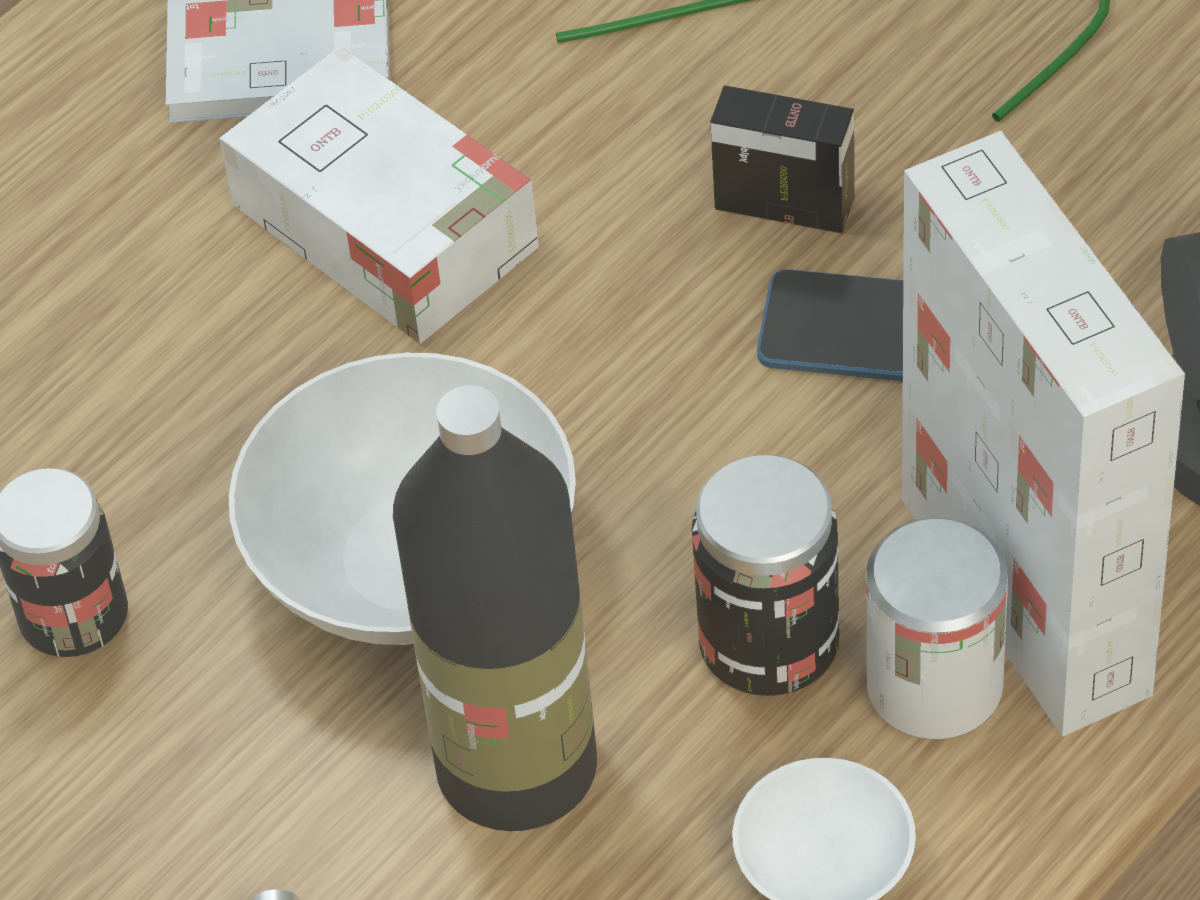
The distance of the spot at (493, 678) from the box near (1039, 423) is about 0.30 m.
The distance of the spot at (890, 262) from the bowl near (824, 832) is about 0.40 m.
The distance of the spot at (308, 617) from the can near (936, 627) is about 0.34 m.
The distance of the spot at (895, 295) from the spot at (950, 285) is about 0.30 m.
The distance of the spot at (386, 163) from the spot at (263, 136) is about 0.08 m.
